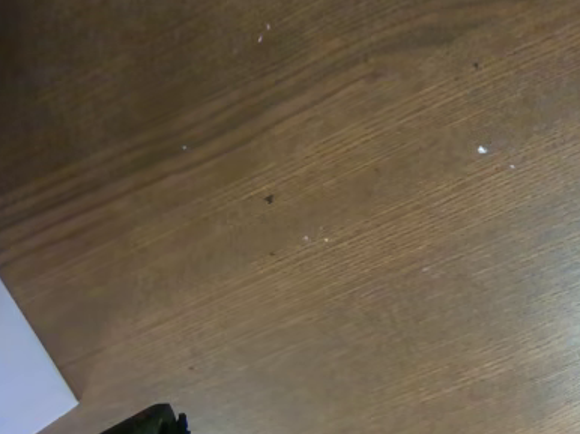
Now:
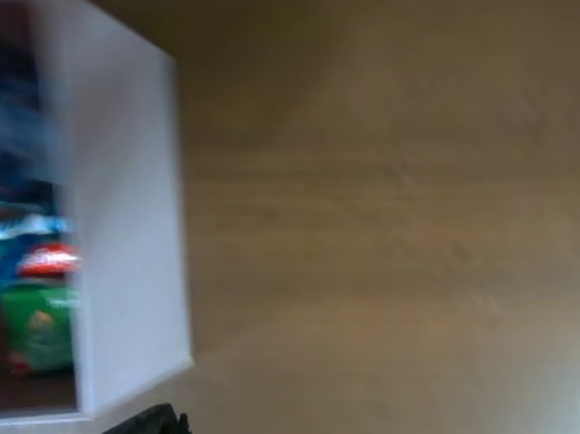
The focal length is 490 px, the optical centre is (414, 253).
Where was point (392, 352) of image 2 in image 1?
[251, 322]
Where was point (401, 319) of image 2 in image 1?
[244, 287]
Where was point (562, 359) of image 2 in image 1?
[411, 264]
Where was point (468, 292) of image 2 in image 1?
[293, 236]
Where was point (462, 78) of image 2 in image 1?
[190, 24]
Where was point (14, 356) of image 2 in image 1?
out of view
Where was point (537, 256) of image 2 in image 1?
[343, 174]
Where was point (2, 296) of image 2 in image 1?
out of view
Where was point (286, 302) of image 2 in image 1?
[133, 316]
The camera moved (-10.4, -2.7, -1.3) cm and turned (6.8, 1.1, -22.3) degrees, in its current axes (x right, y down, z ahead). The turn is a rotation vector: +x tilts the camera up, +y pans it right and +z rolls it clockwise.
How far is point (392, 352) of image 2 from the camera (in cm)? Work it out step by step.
Same point in image 1: (251, 322)
Lens distortion: small
Without the rotation = (251, 322) rotated by (-6.8, -1.1, 22.3) degrees = (212, 311)
Shift in x = 212 - 392 = -180 px
Pixels from centre = 212 - 414 = -202 px
Depth = (focal length * move right - pixels from centre * move ahead) / shift = (490 * (-10.4) - (-202) * (-1.3)) / (-180) = (-5096 - 262.6) / (-180) = -5358.6 / (-180) = 29.8 cm
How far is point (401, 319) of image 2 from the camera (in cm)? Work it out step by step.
Same point in image 1: (244, 287)
Lens distortion: small
Without the rotation = (244, 287) rotated by (-6.8, -1.1, 22.3) degrees = (221, 275)
Shift in x = 221 - 401 = -180 px
Pixels from centre = 221 - 414 = -193 px
Depth = (focal length * move right - pixels from centre * move ahead) / shift = (490 * (-10.4) - (-193) * (-1.3)) / (-180) = (-5096 - 250.9) / (-180) = -5346.9 / (-180) = 29.7 cm
